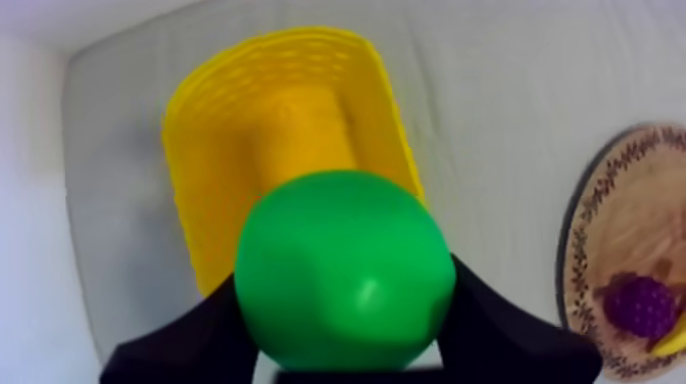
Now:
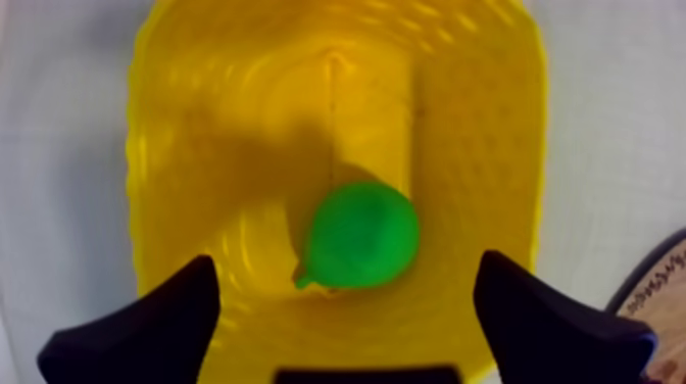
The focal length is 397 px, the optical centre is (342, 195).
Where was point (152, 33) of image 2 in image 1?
[169, 121]
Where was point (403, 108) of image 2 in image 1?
[338, 122]
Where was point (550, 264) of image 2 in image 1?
[489, 194]
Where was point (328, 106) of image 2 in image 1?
[290, 137]
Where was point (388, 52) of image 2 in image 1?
[315, 90]
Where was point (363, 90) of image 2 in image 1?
[309, 119]
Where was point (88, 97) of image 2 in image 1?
[138, 178]
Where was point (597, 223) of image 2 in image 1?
[519, 152]
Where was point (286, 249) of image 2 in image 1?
hidden
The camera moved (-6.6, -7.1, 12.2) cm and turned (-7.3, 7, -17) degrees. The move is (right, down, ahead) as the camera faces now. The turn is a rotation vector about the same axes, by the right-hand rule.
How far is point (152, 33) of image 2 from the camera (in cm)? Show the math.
In image 1: (169, 121)
Lens distortion: too large to triangulate
Estimated depth ~ 14.5 cm
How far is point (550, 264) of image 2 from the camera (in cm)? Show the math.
In image 1: (489, 194)
Lens distortion: too large to triangulate
Estimated depth ~ 29.3 cm
